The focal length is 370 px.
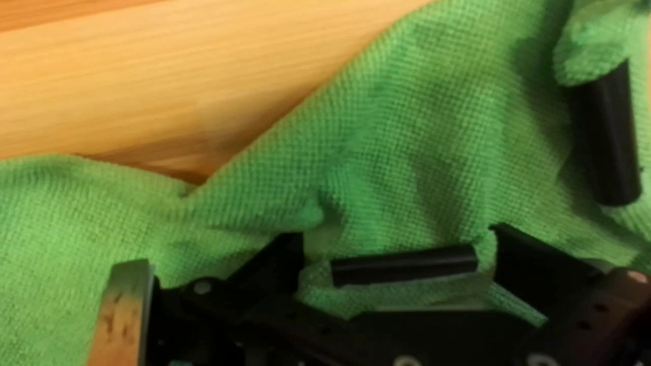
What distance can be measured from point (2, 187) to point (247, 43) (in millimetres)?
104

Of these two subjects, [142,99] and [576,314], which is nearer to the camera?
[576,314]

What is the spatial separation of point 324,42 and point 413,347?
104mm

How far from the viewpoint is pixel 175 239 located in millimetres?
143

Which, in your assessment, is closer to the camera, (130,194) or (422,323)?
(422,323)

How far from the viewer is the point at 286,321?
89 millimetres

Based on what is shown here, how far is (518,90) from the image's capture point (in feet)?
0.44

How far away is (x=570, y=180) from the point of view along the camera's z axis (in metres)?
0.14

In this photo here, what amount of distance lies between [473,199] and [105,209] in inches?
5.45

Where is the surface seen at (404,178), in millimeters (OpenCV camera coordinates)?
(29, -3, 143)

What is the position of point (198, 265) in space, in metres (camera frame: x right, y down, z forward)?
(-0.050, 0.031, 0.144)

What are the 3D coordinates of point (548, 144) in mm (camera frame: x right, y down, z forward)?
(82, -15, 139)

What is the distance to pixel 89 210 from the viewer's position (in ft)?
0.47

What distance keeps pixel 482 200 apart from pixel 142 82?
13.2cm

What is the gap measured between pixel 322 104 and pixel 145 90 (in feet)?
0.22

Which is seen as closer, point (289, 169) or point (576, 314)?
point (576, 314)

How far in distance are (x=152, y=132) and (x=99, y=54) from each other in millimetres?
32

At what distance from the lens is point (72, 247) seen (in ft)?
0.47

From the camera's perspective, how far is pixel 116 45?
13.2 cm

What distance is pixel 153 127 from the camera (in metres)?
0.14
